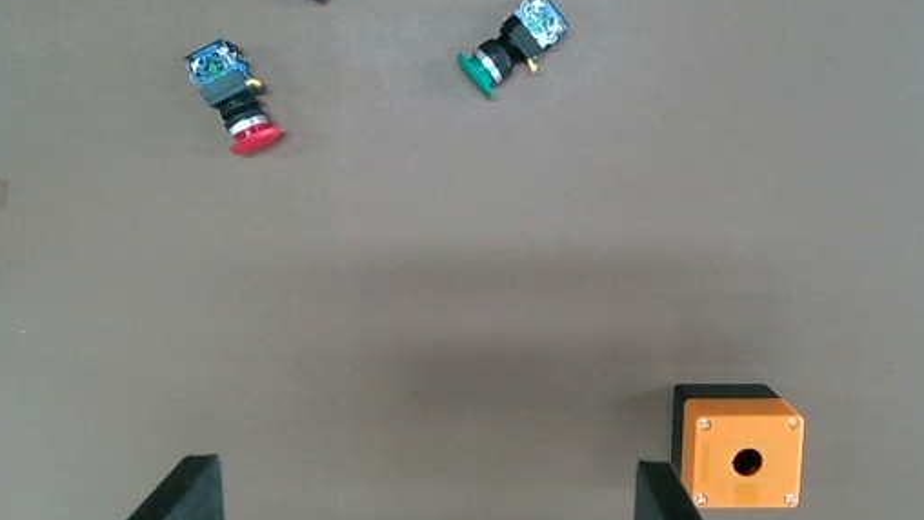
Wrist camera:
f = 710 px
In tool coordinates, the vertical delta from the gripper's pointing axis to the green-capped button @ x=512, y=48 is 0.142 metres up.
Measured left/right from the fingertips, the green-capped button @ x=512, y=48 sits 0.036 metres to the right.
Pointing the TCP at the red button @ x=235, y=95 means moving it in the image up.
The orange box @ x=741, y=448 sits 0.505 metres from the camera.
